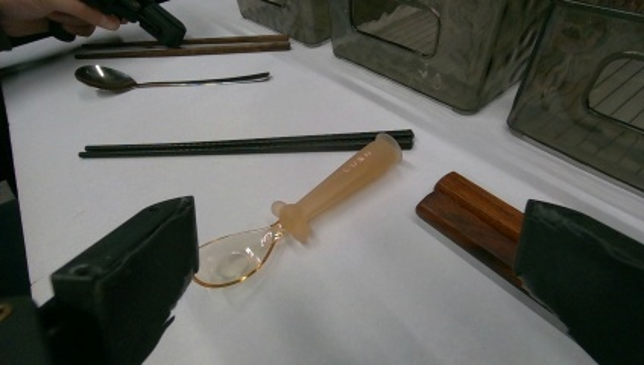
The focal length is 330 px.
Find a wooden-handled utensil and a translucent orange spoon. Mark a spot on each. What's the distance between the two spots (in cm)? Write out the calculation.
Wooden-handled utensil: pixel (470, 212), depth ≈ 15.8 cm
Translucent orange spoon: pixel (334, 186), depth ≈ 18.1 cm
Gap across the image ≈ 6.5 cm
Depth gap = 18.1 − 15.8 = 2.3 cm
Straight-line distance = √(gap across the image² + depth gap²) = √(6.5² + 2.3²) = 6.9 cm
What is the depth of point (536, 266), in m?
0.079
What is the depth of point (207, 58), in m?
0.336
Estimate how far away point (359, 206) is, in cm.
18.1
